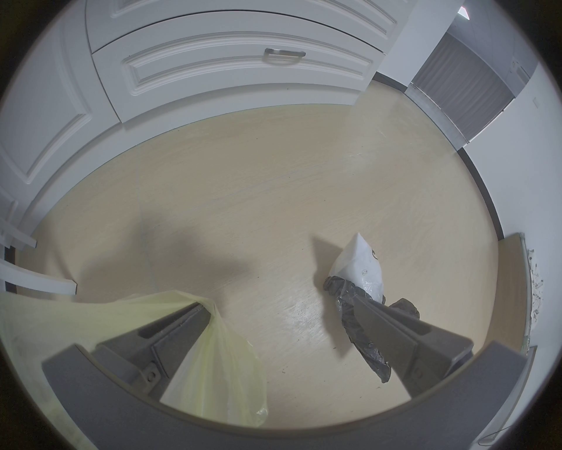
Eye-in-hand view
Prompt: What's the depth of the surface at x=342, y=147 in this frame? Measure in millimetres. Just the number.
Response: 382

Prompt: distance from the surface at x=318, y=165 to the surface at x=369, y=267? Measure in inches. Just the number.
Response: 9.9

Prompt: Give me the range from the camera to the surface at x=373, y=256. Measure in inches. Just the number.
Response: 7.7

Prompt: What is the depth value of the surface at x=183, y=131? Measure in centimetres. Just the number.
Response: 30.5

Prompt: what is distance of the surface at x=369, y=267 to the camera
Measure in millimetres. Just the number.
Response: 188

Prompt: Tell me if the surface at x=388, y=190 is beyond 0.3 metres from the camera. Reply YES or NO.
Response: YES

